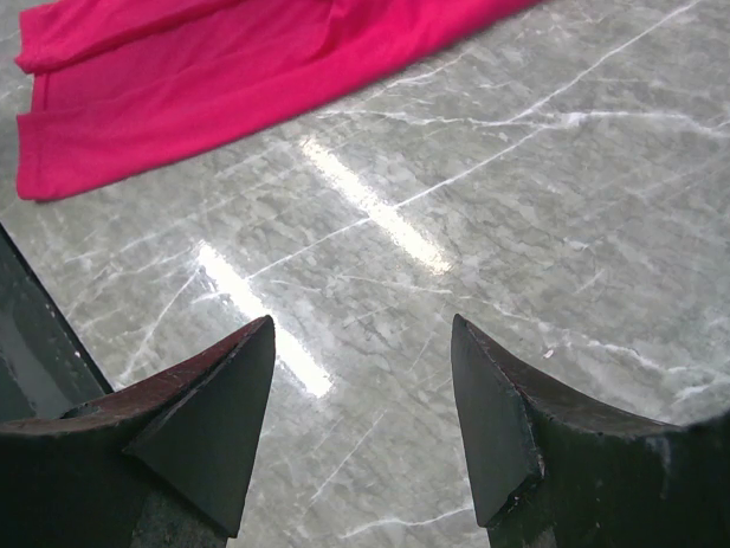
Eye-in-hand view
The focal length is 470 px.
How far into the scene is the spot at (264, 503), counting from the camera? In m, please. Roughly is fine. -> 0.36 m.
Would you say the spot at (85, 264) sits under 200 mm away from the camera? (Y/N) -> N.
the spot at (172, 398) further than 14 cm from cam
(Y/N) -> N.
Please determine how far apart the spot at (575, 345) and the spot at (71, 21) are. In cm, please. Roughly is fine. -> 61 cm.
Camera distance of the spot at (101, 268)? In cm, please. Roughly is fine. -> 45 cm.
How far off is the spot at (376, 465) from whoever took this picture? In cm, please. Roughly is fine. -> 34 cm.
